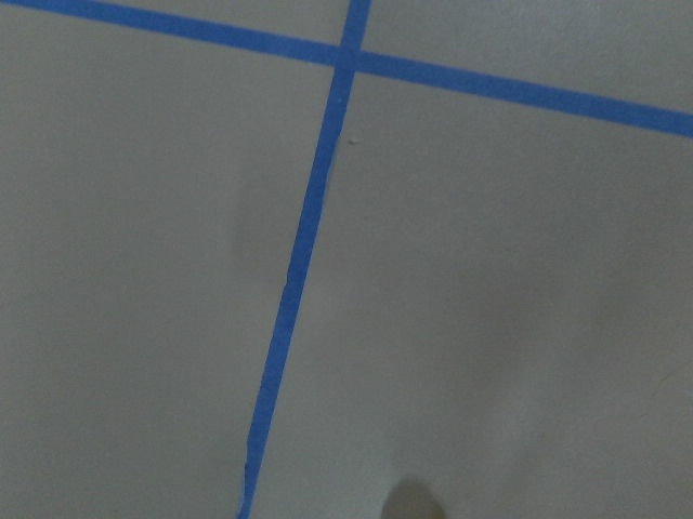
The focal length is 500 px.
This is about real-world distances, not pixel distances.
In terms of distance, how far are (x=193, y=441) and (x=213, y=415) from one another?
0.062 ft

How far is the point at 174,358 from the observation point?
0.262 metres

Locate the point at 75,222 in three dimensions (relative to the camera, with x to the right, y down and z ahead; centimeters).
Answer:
(-14.3, -1.9, 26.4)

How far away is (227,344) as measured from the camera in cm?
25.7

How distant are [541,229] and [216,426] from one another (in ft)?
0.627

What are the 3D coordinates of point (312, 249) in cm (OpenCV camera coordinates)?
(-1.7, -0.4, 24.7)

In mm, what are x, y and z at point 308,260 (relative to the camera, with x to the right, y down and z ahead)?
(-19, 1, 248)

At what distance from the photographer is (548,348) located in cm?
23.5

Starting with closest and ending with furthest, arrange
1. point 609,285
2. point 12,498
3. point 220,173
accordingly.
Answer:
point 609,285
point 220,173
point 12,498

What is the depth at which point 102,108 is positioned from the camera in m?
0.256

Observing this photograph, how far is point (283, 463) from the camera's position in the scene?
0.846 ft

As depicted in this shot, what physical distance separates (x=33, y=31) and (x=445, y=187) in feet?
0.747

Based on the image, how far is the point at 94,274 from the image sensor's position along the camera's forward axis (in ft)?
0.868

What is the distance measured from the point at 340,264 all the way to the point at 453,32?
12.0 centimetres

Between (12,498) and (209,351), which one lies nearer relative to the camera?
(209,351)

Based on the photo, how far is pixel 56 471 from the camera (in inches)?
10.93

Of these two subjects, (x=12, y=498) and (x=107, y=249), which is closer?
(x=107, y=249)

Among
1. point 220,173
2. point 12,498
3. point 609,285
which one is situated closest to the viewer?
point 609,285

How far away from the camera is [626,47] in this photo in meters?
0.220

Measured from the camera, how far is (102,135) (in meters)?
0.258

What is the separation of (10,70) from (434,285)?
9.76 inches

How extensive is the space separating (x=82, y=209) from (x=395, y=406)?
0.191 meters
